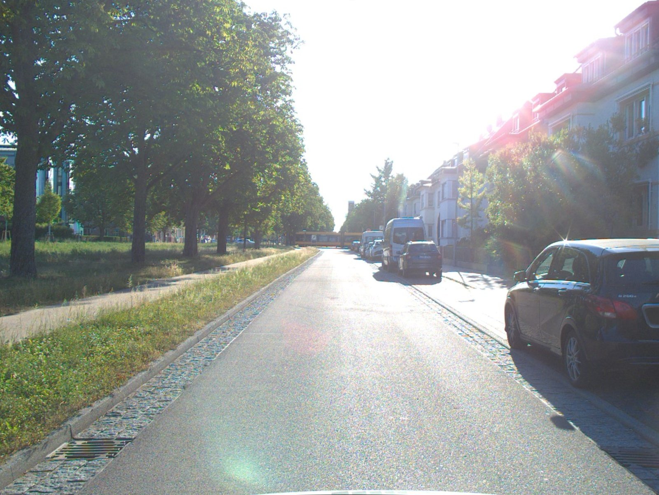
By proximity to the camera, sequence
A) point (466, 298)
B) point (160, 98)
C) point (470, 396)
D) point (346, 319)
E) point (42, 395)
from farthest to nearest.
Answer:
point (160, 98) → point (466, 298) → point (346, 319) → point (470, 396) → point (42, 395)

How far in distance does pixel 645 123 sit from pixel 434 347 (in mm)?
15204

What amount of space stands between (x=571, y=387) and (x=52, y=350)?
5.89 m

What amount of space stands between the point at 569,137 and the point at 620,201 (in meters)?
3.41

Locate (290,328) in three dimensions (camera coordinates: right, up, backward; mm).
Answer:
(-676, -1358, -11720)

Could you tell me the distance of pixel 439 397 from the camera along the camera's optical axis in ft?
21.7

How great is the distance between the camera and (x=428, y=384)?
719cm

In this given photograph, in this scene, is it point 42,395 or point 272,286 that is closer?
point 42,395

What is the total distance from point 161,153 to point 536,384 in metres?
26.1

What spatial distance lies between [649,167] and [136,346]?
1861cm

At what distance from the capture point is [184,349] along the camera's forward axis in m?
9.45

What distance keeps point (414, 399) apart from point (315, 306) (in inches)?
358

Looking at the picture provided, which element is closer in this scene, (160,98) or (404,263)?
(160,98)

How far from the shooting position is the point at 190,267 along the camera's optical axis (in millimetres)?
29957

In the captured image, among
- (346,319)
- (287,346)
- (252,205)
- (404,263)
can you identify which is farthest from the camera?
(252,205)

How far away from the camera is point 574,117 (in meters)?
26.5

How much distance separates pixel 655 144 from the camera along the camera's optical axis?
68.7 feet

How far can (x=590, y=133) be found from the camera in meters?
22.2

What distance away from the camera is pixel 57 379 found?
6714 millimetres

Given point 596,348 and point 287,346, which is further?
point 287,346

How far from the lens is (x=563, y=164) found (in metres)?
21.5

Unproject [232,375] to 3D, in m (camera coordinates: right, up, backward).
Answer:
(-1.09, -1.37, -7.51)

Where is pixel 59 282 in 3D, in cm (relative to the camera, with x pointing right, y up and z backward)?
(-661, -83, -1653)
